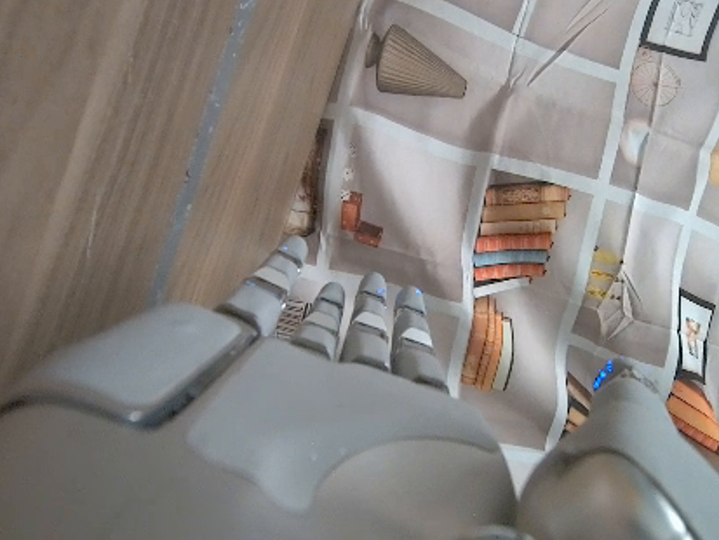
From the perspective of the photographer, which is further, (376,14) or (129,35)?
(376,14)

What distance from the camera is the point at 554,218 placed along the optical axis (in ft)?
1.570

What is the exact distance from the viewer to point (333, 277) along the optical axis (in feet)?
1.679

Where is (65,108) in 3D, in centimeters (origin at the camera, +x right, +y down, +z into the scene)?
(-9.9, -5.1, 14.7)

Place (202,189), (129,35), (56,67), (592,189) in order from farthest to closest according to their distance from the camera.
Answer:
(592,189)
(202,189)
(129,35)
(56,67)

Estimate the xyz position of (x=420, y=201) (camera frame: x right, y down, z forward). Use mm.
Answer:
(82, -82, 498)

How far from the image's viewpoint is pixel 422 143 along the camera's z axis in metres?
0.501

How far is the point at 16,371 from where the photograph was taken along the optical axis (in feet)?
0.542

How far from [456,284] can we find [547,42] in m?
0.321

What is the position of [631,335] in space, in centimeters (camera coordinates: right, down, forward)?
(36.1, 8.0, 47.1)

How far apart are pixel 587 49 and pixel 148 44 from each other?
536 millimetres

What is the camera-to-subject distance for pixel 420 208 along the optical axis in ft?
1.631

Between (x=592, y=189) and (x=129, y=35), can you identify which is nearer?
(x=129, y=35)

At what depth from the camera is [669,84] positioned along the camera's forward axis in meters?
0.474

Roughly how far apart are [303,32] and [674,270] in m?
0.523

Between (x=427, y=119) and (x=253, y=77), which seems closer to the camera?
(x=253, y=77)

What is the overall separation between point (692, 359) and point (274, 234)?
57.2cm

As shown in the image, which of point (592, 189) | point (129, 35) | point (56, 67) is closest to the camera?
point (56, 67)

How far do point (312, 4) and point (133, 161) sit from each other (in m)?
0.232

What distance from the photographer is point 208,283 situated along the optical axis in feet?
1.040

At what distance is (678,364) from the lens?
46.5cm

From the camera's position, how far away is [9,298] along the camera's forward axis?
0.496ft

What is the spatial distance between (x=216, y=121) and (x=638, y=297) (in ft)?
1.689
